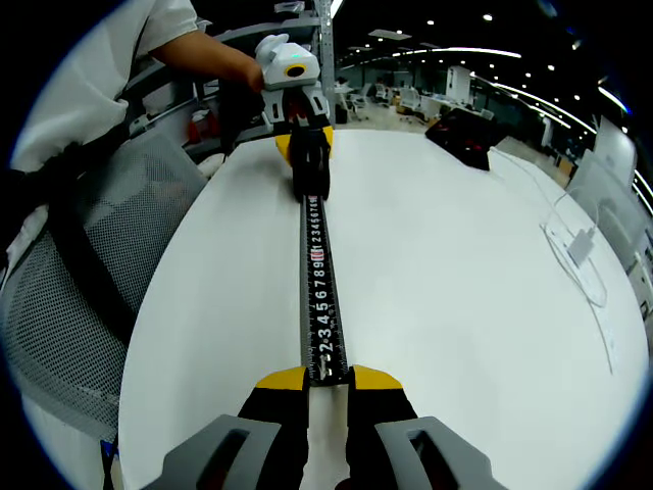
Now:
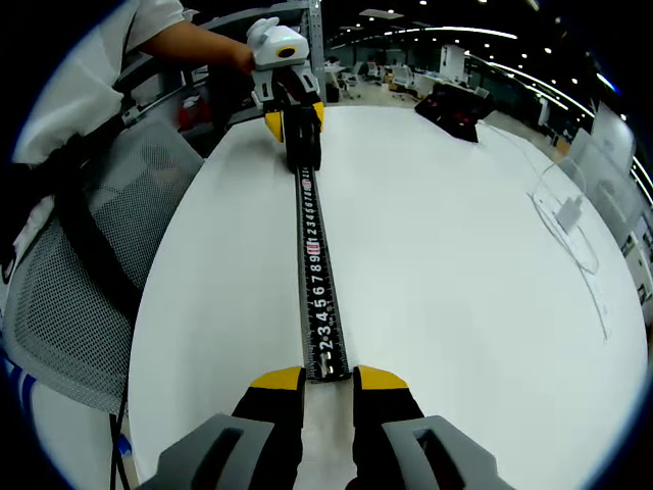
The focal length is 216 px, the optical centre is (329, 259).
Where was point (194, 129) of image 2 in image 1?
[201, 143]
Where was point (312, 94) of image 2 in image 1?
[322, 117]
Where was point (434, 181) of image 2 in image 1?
[446, 213]
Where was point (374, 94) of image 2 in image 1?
[382, 116]
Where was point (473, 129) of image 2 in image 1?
[485, 156]
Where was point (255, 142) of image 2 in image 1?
[262, 163]
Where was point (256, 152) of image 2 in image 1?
[263, 174]
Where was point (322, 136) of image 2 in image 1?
[331, 162]
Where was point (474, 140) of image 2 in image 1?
[486, 168]
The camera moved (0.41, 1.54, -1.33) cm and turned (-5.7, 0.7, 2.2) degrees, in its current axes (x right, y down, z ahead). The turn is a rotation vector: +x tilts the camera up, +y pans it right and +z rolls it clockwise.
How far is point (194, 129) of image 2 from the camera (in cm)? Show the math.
Match in image 1: (201, 143)
Lens distortion: too large to triangulate
Estimated depth ≈ 88.4 cm
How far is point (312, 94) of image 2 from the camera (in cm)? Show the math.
Match in image 1: (322, 117)
Lens distortion: too large to triangulate
Estimated depth ≈ 24.8 cm
